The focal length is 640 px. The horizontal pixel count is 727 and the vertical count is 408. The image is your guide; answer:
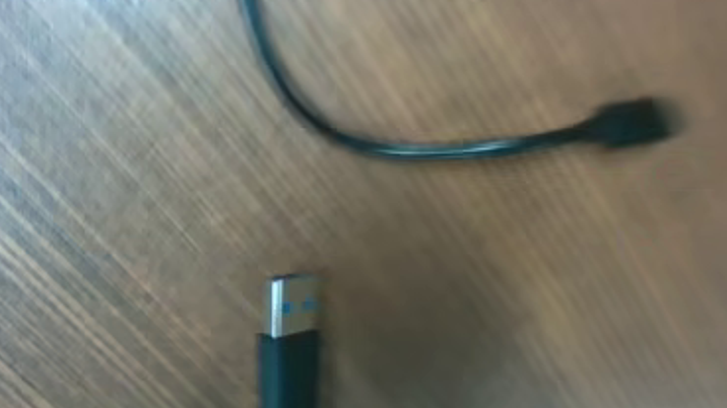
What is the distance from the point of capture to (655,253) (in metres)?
0.164

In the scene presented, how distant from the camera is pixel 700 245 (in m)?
0.166

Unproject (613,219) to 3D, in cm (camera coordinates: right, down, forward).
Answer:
(6.2, 0.4, 16.1)

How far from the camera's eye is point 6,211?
137 millimetres

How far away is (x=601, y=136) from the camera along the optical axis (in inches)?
6.17

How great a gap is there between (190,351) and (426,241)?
0.062 m

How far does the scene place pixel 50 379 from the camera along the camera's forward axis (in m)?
0.145

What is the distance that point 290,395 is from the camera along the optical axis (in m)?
0.149

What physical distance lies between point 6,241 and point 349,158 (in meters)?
0.079

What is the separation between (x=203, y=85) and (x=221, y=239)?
0.035 meters

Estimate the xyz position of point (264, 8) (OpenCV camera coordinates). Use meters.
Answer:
(-0.022, -0.042, 0.140)

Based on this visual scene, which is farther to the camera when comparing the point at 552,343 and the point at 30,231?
the point at 552,343

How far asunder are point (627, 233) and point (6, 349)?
0.499 ft

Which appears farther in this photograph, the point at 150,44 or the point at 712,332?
the point at 712,332

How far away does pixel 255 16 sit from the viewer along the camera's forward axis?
0.459 ft

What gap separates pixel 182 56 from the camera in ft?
0.454

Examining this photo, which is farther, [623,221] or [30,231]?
[623,221]

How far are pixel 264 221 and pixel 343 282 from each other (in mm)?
24

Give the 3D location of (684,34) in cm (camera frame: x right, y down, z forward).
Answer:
(7.6, -4.0, 15.7)

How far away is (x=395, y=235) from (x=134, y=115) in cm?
6.5

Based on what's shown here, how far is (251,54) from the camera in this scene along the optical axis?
14.1 cm
